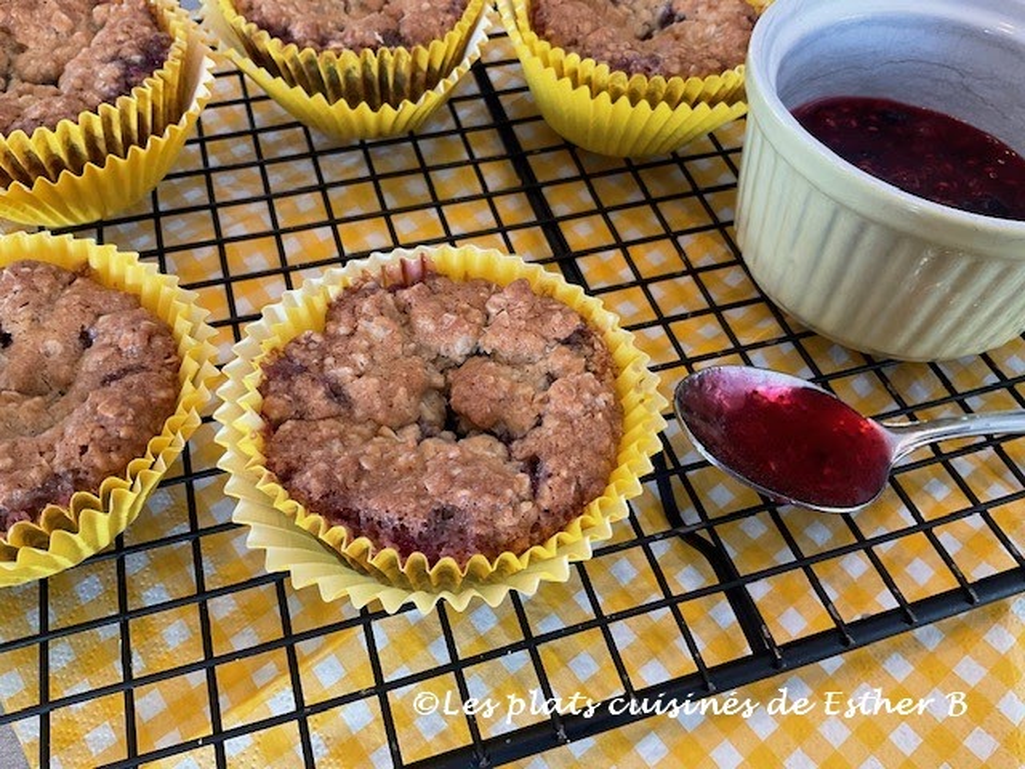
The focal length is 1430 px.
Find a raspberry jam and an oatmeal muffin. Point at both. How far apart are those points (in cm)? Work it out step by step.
Raspberry jam: pixel (788, 439), depth ≈ 27.2 cm
Oatmeal muffin: pixel (446, 417), depth ≈ 26.1 cm
Difference in the image plane ≈ 6.5 cm
Depth difference = 27.2 - 26.1 = 1.1 cm
Total distance = √(difference in the image plane² + depth difference²) = √(6.5² + 1.1²) = 6.6 cm
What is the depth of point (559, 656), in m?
0.260
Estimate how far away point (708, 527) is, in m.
0.268
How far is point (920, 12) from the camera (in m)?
0.297
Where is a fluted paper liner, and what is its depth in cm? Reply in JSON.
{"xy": [359, 551], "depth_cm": 23.9}
